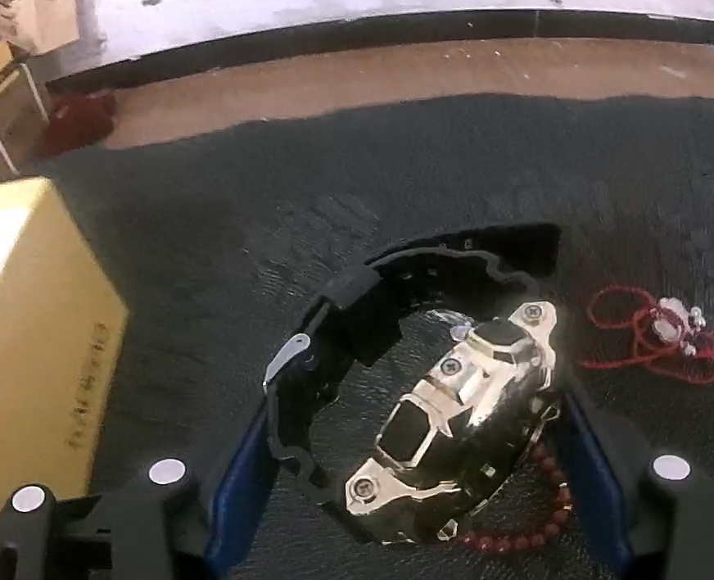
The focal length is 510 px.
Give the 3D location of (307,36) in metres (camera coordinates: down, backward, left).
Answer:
(-0.770, -1.393, 0.169)

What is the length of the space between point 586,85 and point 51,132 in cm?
155.4

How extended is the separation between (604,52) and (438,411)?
5.501ft

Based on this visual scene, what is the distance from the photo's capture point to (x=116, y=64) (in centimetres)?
138.9

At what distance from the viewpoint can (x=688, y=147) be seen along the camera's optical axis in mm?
342

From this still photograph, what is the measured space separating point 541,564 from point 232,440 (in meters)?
0.162

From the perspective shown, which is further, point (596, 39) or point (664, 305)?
point (596, 39)

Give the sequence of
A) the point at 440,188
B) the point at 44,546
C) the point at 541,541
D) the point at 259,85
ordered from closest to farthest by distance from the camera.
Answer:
the point at 44,546, the point at 541,541, the point at 440,188, the point at 259,85

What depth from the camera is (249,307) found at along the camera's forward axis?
28.6cm

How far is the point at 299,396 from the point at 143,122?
142.8 cm

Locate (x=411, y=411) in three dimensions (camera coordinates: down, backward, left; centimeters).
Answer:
(2.2, -8.9, -1.0)

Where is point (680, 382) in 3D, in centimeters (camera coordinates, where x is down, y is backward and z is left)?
(5.4, -22.3, -16.9)

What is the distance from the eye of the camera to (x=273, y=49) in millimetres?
1421

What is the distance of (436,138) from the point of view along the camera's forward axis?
0.372m

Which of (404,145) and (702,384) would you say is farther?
(404,145)

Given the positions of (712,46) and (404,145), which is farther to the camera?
(712,46)

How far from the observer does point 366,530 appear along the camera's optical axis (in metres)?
0.086

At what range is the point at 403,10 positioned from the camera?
1352 millimetres

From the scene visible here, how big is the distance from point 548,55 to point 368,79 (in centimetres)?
57.7

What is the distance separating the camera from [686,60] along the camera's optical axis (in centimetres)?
131.4

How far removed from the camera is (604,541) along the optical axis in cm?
6.9

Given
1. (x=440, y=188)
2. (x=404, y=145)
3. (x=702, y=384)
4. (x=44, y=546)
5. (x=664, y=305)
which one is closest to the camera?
(x=44, y=546)

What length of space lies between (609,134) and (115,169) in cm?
42.2
